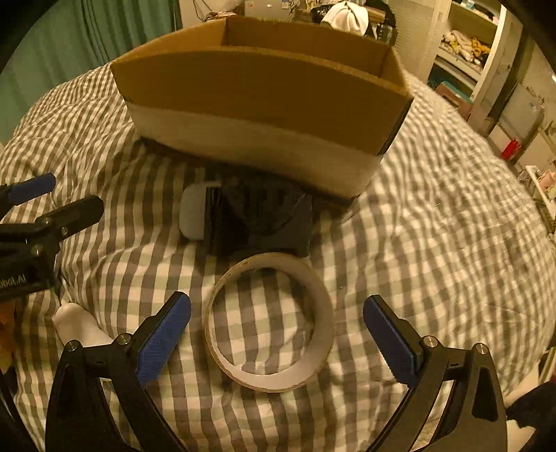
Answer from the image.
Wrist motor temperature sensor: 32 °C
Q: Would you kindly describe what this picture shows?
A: A robot gripper's black and blue fingers reach over a striped cloth on which a ring-shaped roll, a black object and an open cardboard box are resting.
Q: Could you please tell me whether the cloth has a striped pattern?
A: Yes, it does.
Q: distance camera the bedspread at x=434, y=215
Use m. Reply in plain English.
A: It's about 0.183 meters away.
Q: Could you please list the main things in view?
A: Box, tape roll, black object, striped cloth, gripper parts, curtain
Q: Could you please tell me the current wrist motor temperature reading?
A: 32 °C
